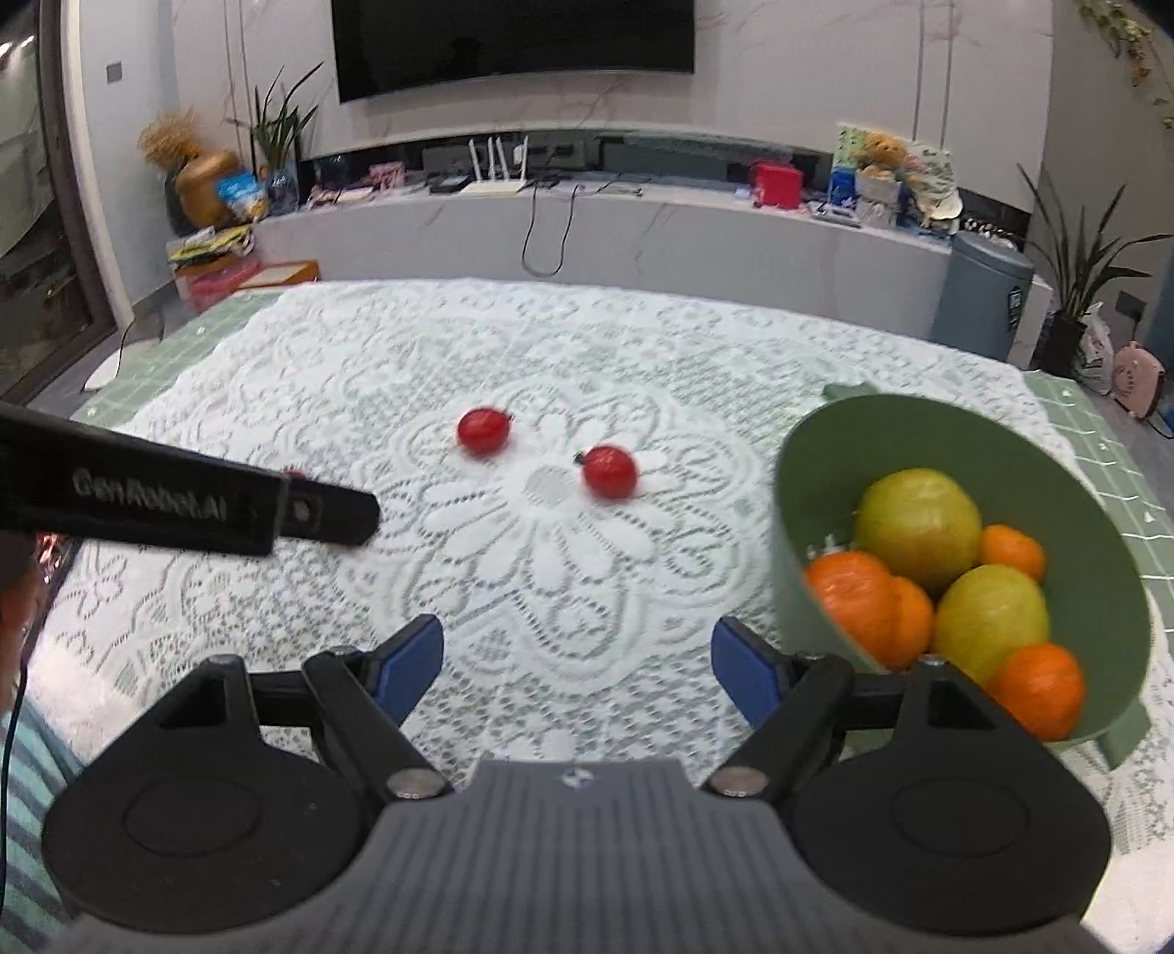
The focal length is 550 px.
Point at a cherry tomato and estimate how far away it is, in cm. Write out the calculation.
Pixel: (483, 432)
Edge pixels: (456, 431), (508, 431)
Span in the image = 508 - 456 = 52 px
Real span ≈ 3.3 cm
Depth = focal length · real span / span in the image = 550 · 3.3 / 52 = 34.9 cm
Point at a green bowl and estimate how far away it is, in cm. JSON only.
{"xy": [845, 445], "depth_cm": 24.8}
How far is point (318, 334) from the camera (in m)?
0.511
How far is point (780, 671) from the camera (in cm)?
9.4
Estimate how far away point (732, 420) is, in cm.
37.1
